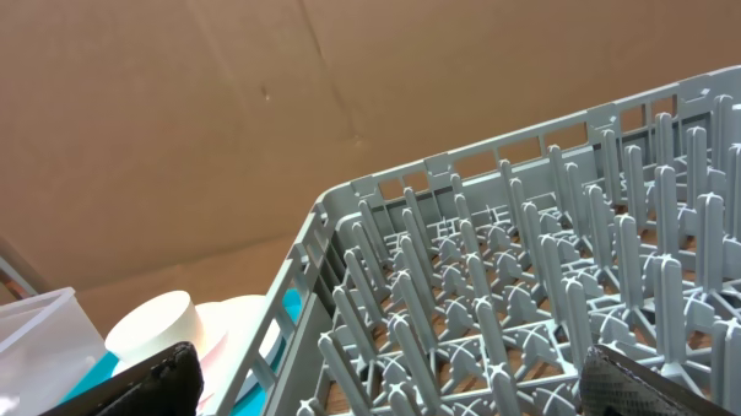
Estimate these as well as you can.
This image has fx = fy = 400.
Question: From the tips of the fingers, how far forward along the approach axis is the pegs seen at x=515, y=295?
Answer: Approximately 19.7 cm.

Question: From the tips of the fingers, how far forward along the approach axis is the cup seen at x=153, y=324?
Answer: Approximately 20.9 cm.

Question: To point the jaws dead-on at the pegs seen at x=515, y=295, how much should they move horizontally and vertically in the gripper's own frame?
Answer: It's 10.2 cm to the right and 11.9 cm down in the gripper's frame.

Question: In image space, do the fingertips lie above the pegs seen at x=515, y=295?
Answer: No.

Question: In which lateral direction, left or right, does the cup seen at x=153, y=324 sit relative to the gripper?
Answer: Going by the photo, left.

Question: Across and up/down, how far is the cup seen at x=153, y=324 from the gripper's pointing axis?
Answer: Aligning the claw with the cup seen at x=153, y=324 in the tool frame takes 21.2 cm to the left and 16.1 cm down.

